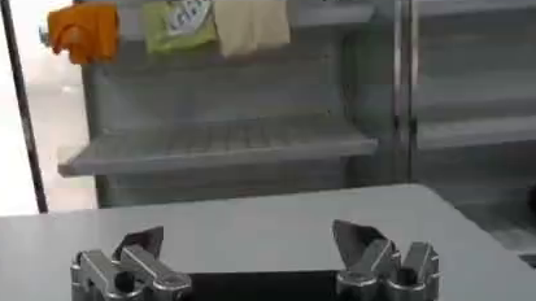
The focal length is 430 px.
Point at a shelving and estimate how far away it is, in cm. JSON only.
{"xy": [210, 130], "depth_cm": 142.9}
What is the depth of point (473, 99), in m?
1.574
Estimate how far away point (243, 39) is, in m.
1.110
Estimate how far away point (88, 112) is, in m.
1.518
